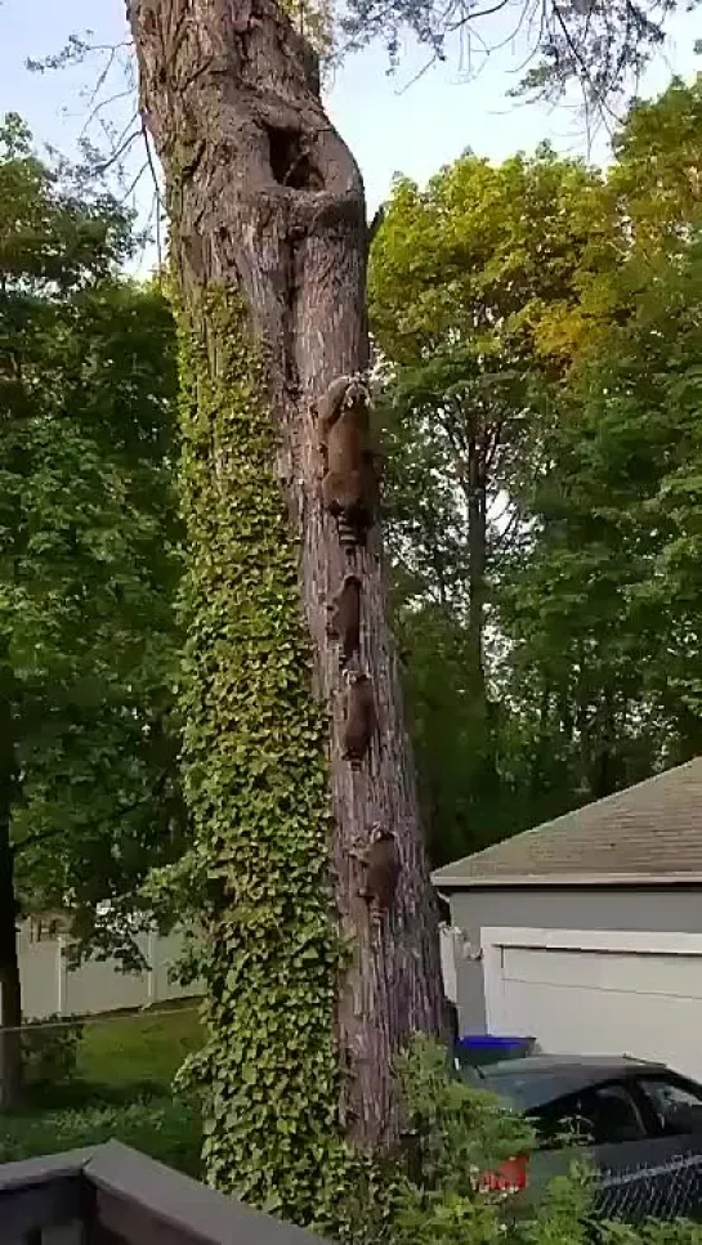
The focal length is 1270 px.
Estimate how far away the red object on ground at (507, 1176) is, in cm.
366.0
